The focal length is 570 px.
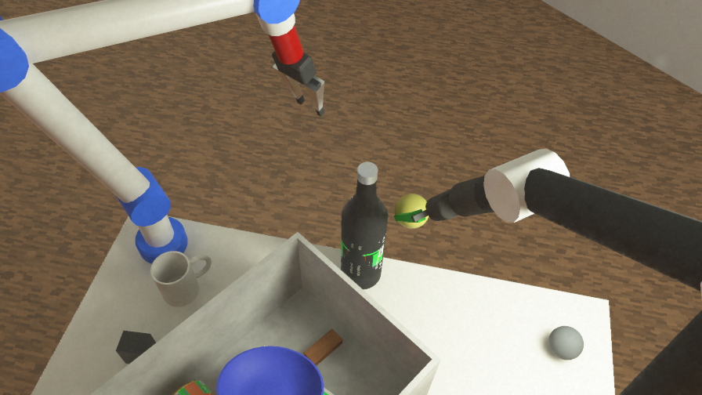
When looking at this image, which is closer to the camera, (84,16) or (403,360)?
(84,16)

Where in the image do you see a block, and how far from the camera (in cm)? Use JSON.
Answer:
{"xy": [133, 345], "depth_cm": 92.7}

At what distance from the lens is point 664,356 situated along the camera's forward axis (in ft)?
1.600

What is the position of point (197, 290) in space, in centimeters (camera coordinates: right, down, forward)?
(-27.9, 16.8, 103.6)

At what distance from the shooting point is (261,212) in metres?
2.245

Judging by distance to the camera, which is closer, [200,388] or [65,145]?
[65,145]

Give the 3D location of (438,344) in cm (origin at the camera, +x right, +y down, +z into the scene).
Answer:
(15.2, 25.5, 99.5)

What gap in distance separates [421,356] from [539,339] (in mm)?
289

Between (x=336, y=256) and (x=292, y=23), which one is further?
(x=336, y=256)

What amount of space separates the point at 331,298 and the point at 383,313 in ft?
0.501

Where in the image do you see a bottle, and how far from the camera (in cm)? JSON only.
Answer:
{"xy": [363, 230], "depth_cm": 90.4}

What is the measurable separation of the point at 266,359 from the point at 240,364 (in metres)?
0.040

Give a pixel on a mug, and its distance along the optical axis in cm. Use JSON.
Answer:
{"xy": [173, 271], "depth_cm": 104.6}

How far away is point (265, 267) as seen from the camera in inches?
35.39

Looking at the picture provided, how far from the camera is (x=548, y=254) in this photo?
2154 millimetres

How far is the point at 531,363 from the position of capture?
978 millimetres

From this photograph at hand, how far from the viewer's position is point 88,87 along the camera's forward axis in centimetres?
265.2

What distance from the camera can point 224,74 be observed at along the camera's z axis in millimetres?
2721

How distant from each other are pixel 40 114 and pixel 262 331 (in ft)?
1.632

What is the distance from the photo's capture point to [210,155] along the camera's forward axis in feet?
7.929

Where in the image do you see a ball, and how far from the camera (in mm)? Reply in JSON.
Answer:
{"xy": [566, 342], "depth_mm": 945}
